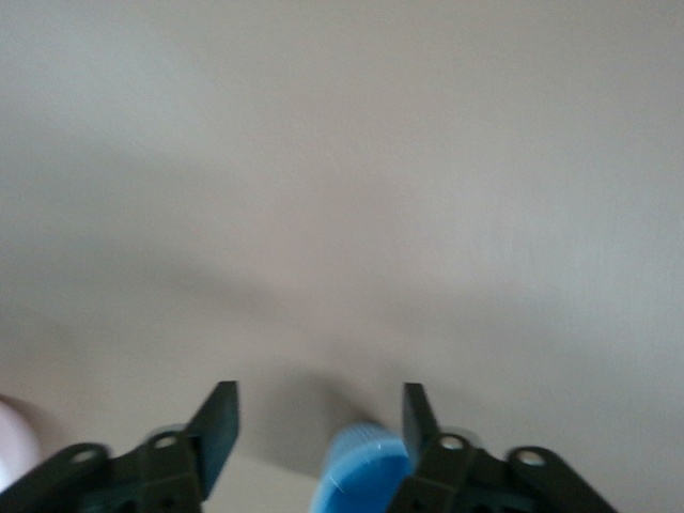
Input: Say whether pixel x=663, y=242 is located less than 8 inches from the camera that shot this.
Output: No.
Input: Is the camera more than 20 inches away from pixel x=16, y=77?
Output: No.
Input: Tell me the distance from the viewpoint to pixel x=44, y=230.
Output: About 11.0 inches.
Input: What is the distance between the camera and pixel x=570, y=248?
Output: About 11.3 inches.
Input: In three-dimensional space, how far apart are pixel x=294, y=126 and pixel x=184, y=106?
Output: About 2.9 inches.
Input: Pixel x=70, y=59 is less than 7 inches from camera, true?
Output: No.
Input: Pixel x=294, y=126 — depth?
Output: About 10.7 inches.
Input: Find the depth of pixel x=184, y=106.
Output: About 10.6 inches.
